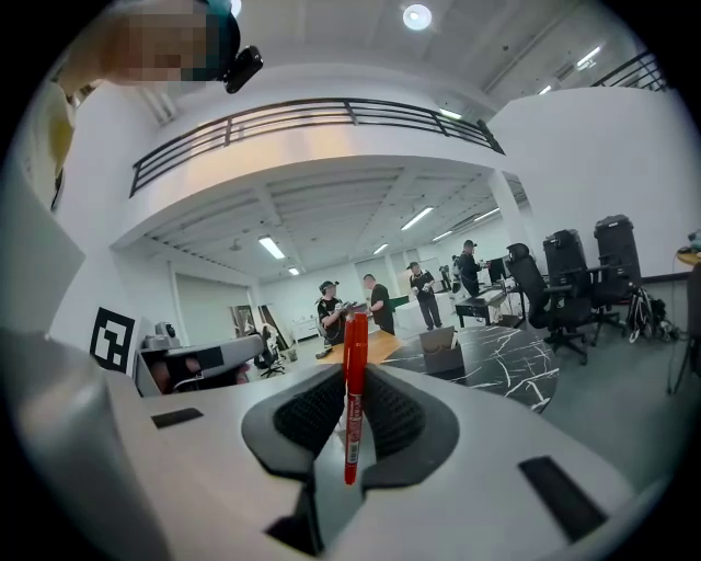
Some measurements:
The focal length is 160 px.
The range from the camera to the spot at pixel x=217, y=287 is 148 inches.
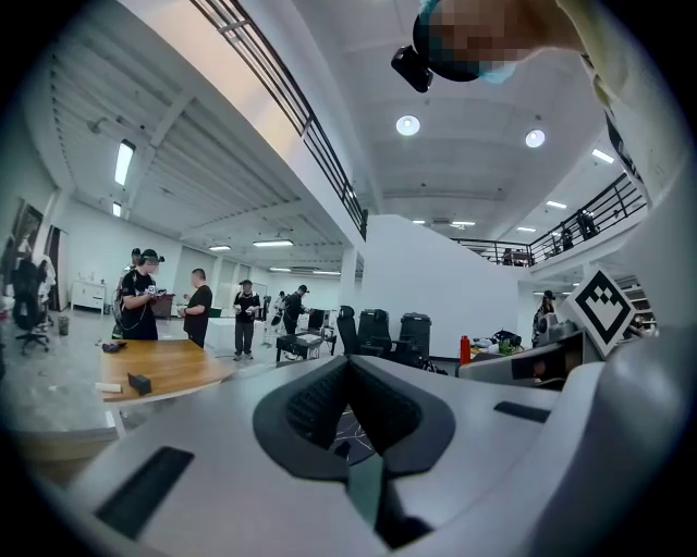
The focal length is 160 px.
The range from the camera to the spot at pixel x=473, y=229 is 315 inches.
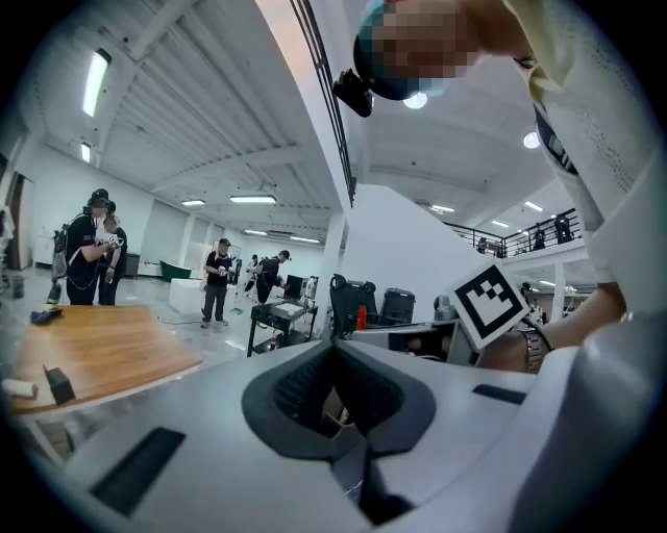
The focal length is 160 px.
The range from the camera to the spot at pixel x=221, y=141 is 63 inches.
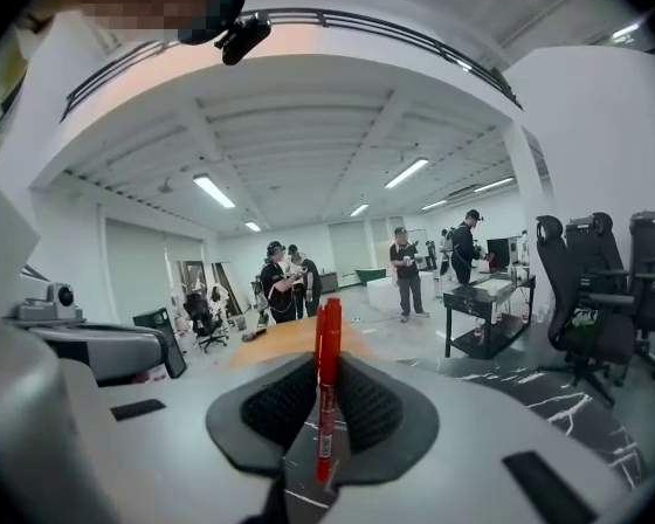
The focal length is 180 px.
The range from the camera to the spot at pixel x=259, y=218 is 178 inches.
